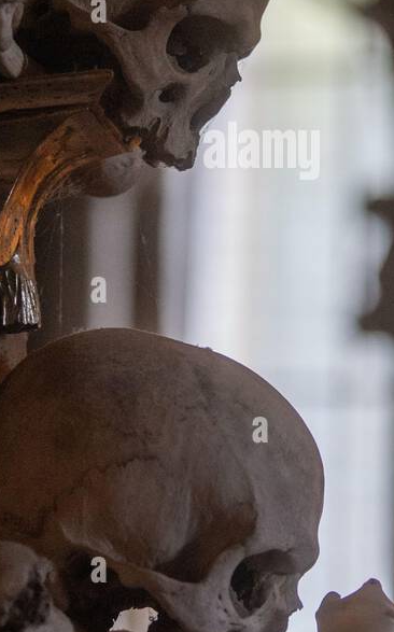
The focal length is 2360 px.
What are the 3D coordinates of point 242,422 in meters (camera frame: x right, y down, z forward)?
(0.02, 0.05, 1.16)

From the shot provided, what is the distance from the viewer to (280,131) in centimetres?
410

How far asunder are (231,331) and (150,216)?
605 mm

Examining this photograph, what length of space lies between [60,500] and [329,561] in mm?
2446

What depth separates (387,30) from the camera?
4230 mm

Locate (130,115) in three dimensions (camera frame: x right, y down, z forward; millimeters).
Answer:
(-33, -100, 1176)

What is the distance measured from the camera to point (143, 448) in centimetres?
112

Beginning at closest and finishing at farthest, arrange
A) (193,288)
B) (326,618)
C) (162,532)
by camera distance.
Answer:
(162,532), (326,618), (193,288)

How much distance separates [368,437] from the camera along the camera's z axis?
4071mm

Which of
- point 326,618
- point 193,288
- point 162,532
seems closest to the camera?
point 162,532

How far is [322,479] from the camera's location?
121cm

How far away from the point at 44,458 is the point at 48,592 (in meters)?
0.08

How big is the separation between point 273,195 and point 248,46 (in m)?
2.86

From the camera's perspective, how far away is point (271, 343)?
3.96m

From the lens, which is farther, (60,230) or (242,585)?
(60,230)

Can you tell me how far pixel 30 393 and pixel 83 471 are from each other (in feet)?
0.21

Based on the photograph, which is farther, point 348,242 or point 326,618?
point 348,242

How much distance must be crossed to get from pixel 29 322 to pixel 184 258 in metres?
2.48

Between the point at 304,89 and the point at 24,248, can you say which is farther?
the point at 304,89

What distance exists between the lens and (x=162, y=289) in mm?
3450

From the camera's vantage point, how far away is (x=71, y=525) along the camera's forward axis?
3.64 feet

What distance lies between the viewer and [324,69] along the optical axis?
13.9ft

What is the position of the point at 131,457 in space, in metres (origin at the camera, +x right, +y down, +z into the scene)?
(-0.03, 0.07, 1.12)
